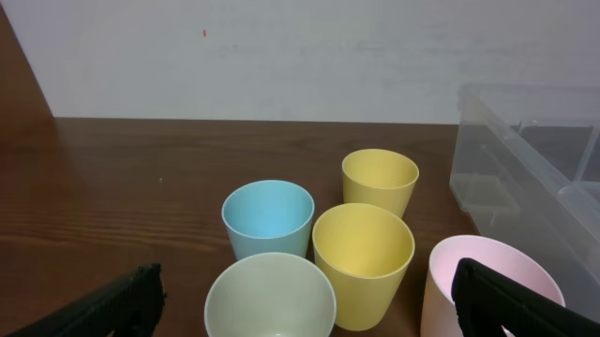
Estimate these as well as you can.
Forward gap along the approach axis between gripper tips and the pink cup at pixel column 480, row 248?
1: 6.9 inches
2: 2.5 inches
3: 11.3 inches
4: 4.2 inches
4: 4.2 inches
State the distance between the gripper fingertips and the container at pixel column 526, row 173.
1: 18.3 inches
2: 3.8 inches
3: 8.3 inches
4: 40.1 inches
3: 8.3 inches
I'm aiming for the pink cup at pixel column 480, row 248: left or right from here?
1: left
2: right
2: right
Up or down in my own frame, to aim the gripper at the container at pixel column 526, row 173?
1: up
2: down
2: down
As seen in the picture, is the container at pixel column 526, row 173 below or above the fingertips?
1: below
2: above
2: above
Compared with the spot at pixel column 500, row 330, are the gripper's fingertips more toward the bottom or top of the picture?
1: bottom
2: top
2: top
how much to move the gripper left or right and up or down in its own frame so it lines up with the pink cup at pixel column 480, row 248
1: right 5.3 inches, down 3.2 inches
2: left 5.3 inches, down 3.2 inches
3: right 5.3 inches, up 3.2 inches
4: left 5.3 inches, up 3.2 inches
1: right 5.3 inches, down 3.2 inches
